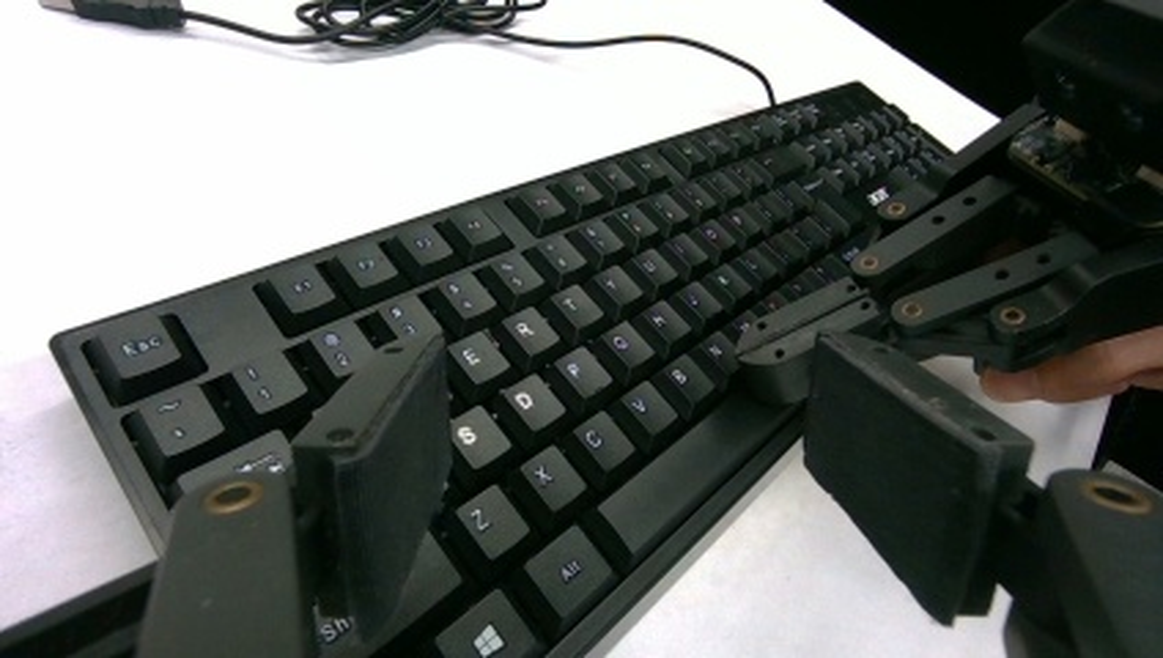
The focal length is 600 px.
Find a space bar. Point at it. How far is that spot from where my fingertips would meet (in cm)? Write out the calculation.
Where the fingertips would meet: at (632, 368), depth ≈ 11.4 cm
Space bar: at (640, 514), depth ≈ 15.2 cm
Ahead = object depth - fingertip depth = 15.2 - 11.4 = 3.8 cm
Right of the fingertips ≈ 0.5 cm
Down from the fingertips ≈ 4.0 cm
Total distance = sqrt(ahead^2 + right^2 + down^2) = sqrt(3.8^2 + 0.5^2 + 4.0^2) = 5.5 cm
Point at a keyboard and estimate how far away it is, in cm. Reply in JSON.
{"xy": [591, 281], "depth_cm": 19.6}
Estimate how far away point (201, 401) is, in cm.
13.3
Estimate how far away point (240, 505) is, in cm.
6.4
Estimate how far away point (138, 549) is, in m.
0.13
